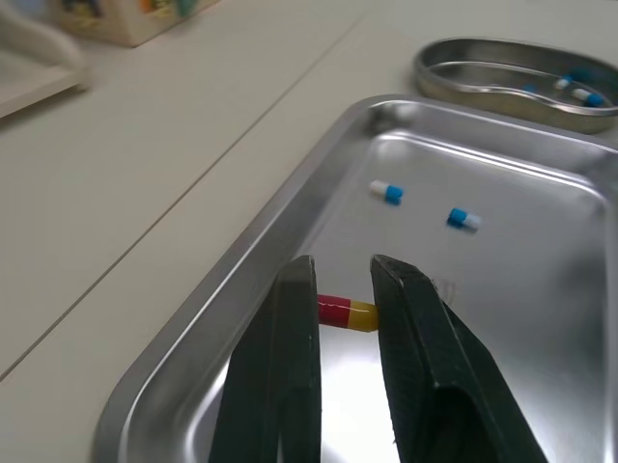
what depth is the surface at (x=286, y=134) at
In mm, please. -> 305
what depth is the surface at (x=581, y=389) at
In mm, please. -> 168
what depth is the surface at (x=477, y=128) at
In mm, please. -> 276
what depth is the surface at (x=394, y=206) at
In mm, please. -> 247
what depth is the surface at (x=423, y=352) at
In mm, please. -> 62
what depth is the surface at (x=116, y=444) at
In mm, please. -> 133
